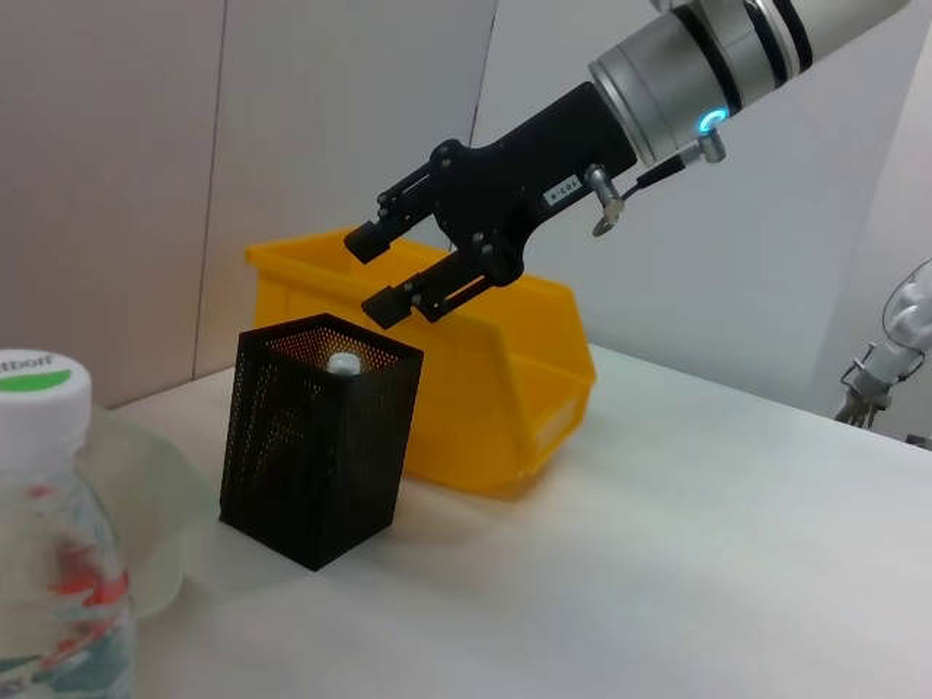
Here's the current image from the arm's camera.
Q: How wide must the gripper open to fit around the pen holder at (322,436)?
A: The real width of the pen holder at (322,436) is roughly 97 millimeters.
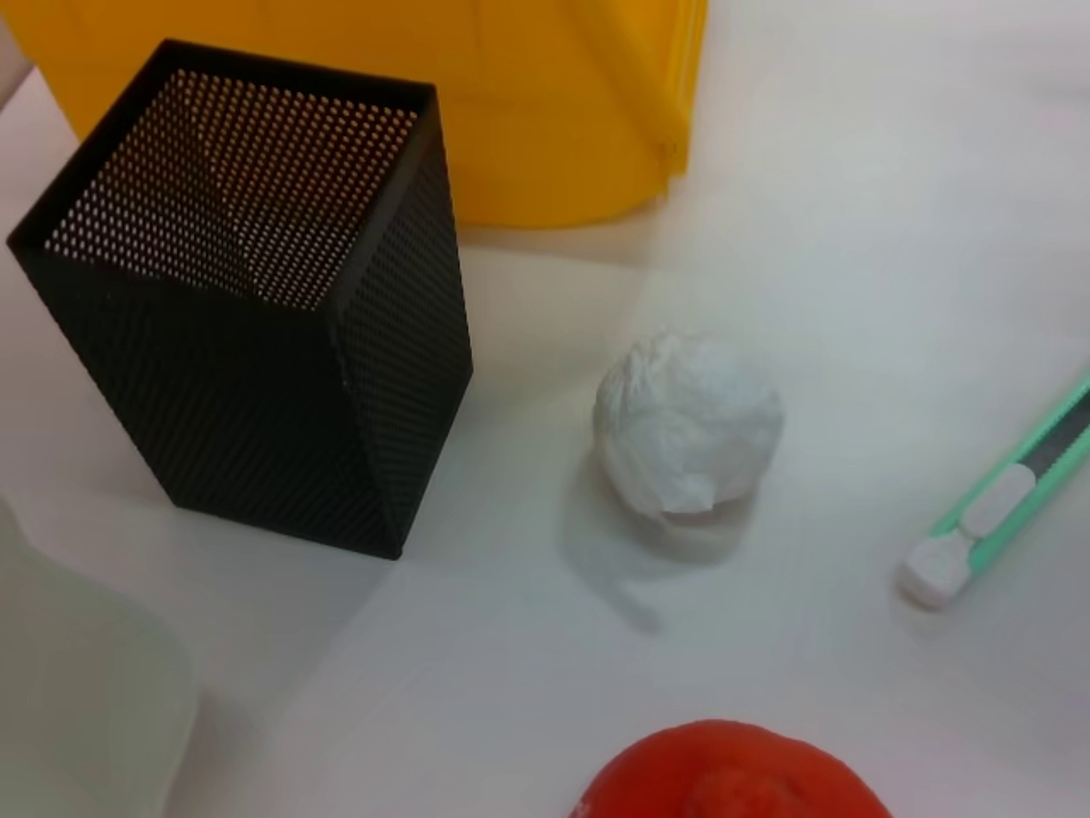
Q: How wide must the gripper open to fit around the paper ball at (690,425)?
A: The real width of the paper ball at (690,425) is roughly 50 millimeters.
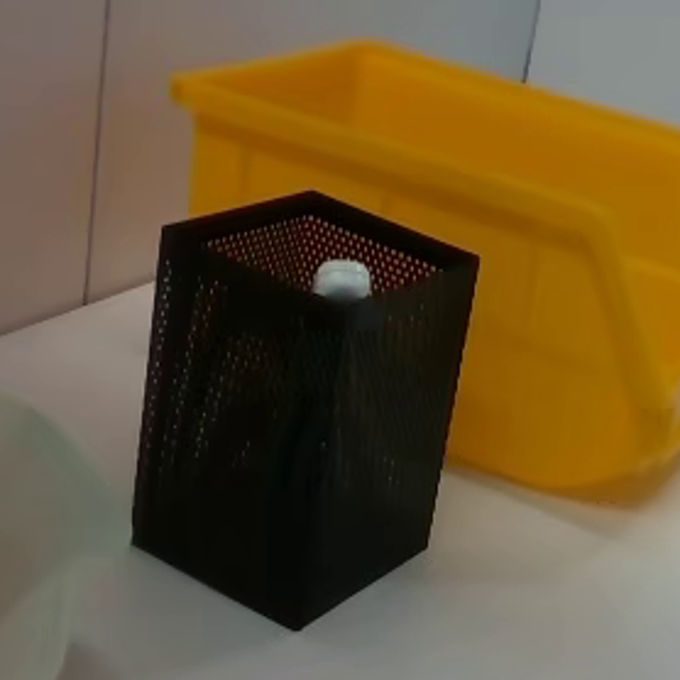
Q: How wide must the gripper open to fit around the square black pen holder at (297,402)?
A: The real width of the square black pen holder at (297,402) is roughly 99 millimeters.
